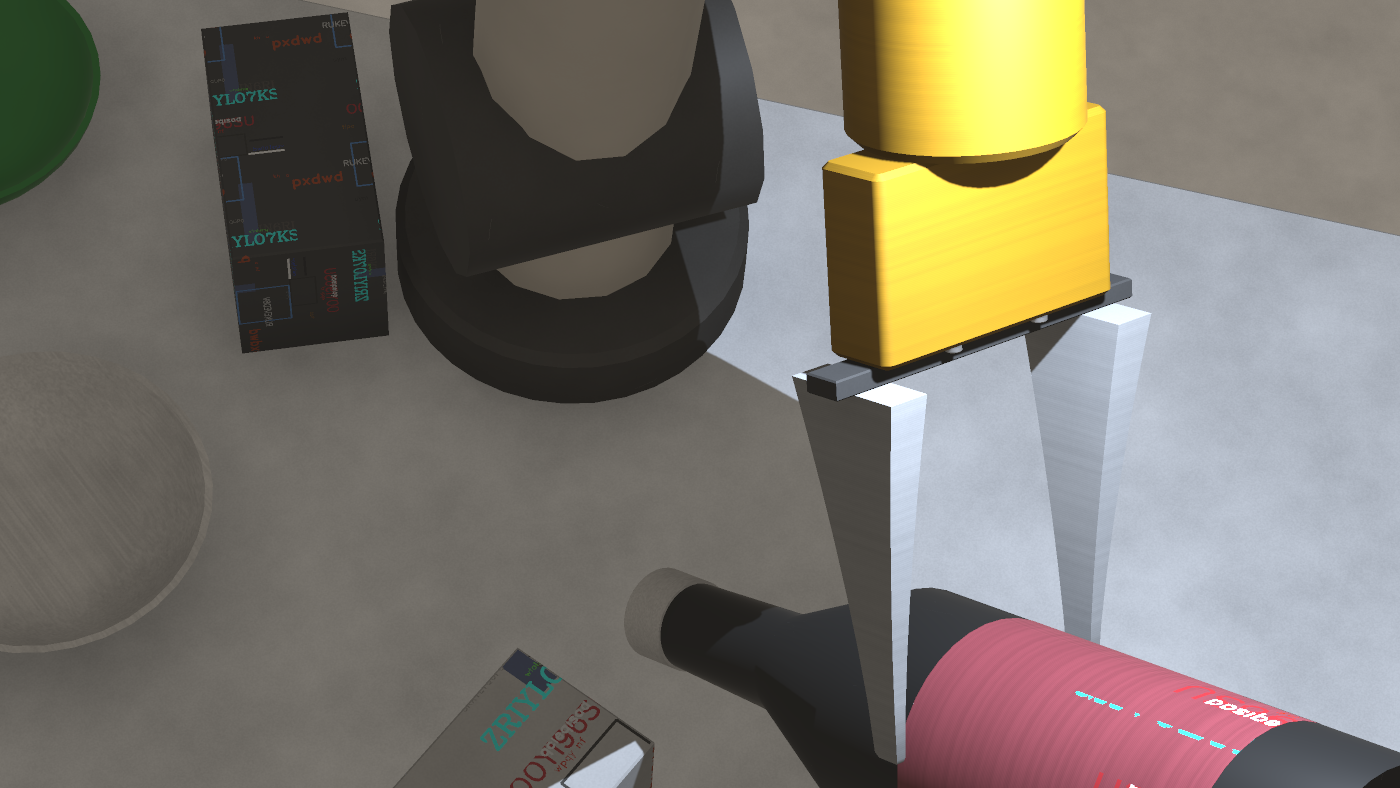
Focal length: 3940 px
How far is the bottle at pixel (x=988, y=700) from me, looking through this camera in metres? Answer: around 1.12 m
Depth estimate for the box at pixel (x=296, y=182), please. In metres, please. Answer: around 1.56 m
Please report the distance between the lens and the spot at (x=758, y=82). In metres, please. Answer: around 2.68 m
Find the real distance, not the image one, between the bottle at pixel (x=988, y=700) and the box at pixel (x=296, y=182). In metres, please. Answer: around 0.53 m
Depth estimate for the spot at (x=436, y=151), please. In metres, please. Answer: around 1.51 m
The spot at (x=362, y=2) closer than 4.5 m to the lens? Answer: yes
